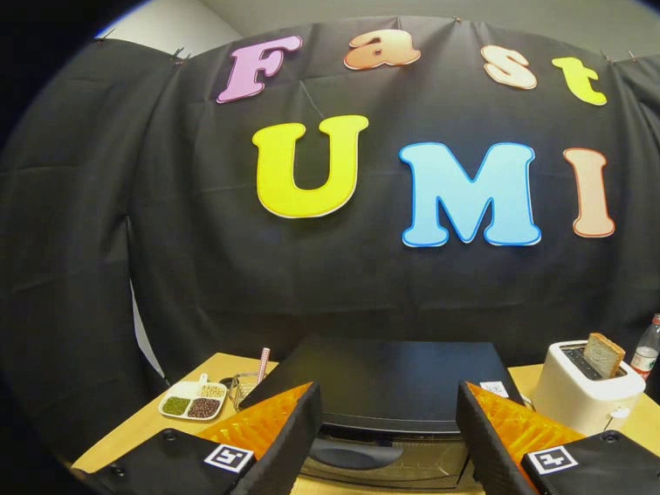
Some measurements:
Who is nearer to the camera, the door handle at (347, 454) or the white toaster at (578, 392)? door handle
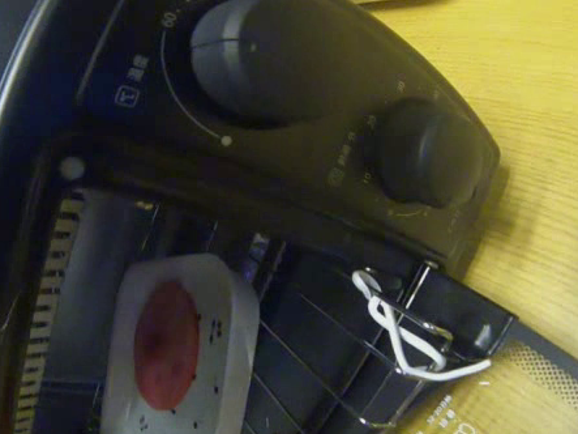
Who is nearer to the camera, the black toaster oven at (33, 118) or the spot at pixel (363, 188)? black toaster oven at (33, 118)
